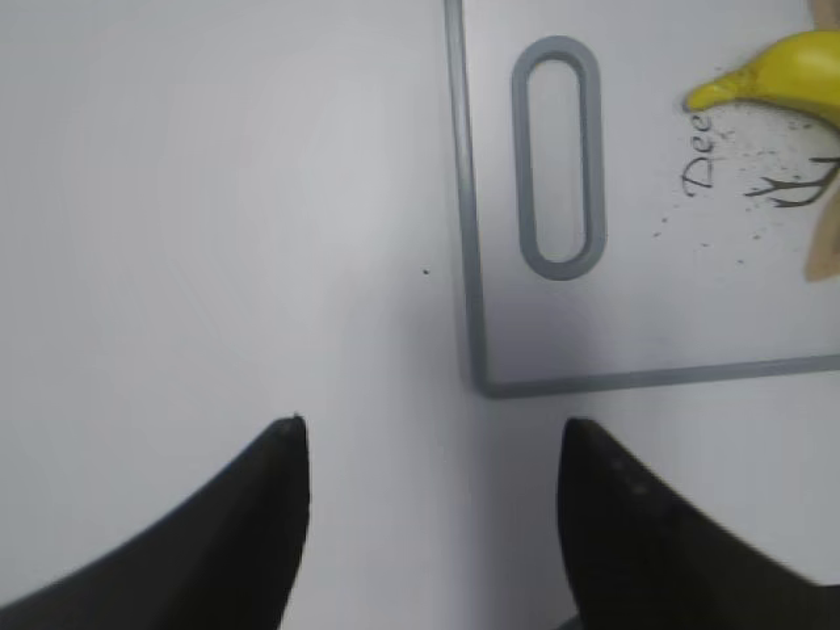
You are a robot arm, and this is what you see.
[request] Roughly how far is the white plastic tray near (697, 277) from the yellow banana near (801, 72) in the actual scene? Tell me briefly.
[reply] 9.6 cm
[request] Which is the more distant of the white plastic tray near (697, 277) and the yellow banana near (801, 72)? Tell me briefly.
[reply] Looks like the white plastic tray.
